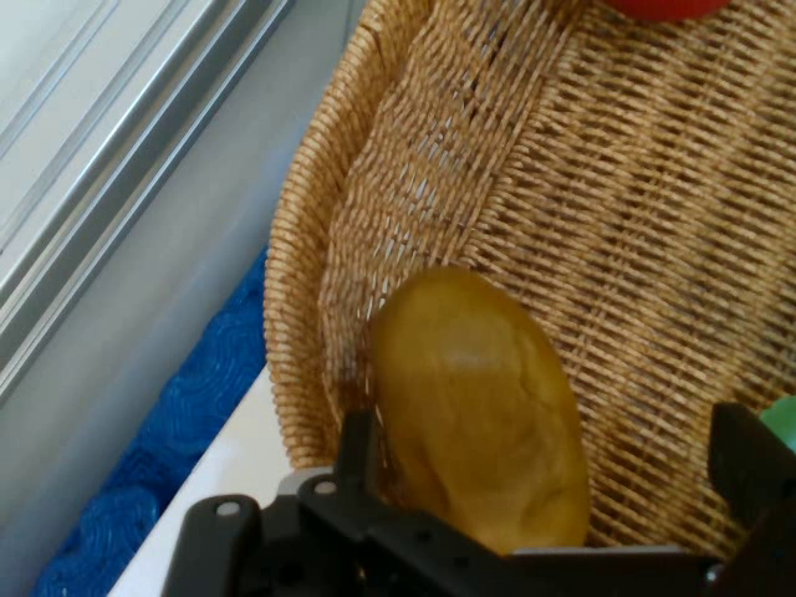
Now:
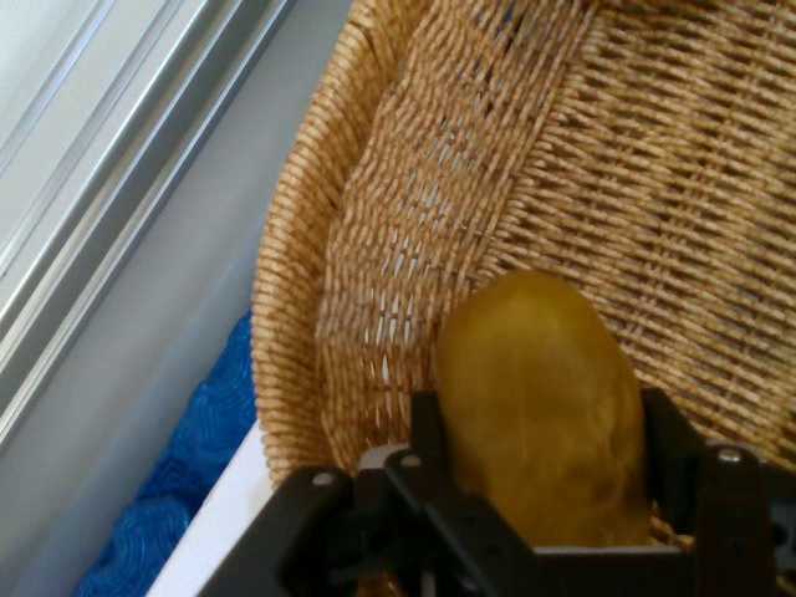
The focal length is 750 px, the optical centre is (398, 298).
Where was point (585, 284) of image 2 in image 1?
[555, 272]
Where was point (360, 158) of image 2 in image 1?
[362, 147]
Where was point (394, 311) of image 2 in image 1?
[384, 291]
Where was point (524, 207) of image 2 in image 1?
[503, 202]
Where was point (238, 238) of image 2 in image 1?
[214, 238]
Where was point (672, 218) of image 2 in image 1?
[633, 217]
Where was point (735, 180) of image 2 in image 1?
[688, 186]
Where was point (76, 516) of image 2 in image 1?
[40, 506]
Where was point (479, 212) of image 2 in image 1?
[462, 205]
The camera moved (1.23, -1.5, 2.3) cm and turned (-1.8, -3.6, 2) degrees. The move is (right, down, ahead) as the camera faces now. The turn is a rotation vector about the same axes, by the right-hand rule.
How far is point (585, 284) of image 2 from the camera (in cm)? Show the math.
Match in image 1: (555, 272)
Lens distortion: small
Without the rotation = (555, 272) rotated by (1.8, 3.6, -2) degrees = (604, 241)
Parallax in y = 241 - 284 = -43 px
Pixels from centre = 241 - 298 = -57 px
Depth = (focal length · move down - pixels from centre · move ahead) / parallax = (750 · (-1.5) - (-57) · 2.3) / (-43) = (-1125 - (-131.1)) / (-43) = -993.9 / (-43) = 23.1 cm
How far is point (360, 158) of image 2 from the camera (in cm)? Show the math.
Match in image 1: (362, 147)
Lens distortion: small
Without the rotation = (362, 147) rotated by (1.8, 3.6, -2) degrees = (403, 123)
Parallax in x = 403 - 360 = 43 px
Pixels from centre = 403 - 398 = 5 px
Depth = (focal length · move right - pixels from centre · move ahead) / parallax = (750 · 1.23 - 5 · 2.3) / 43 = (922.5 - 11.5) / 43 = 911 / 43 = 21.2 cm
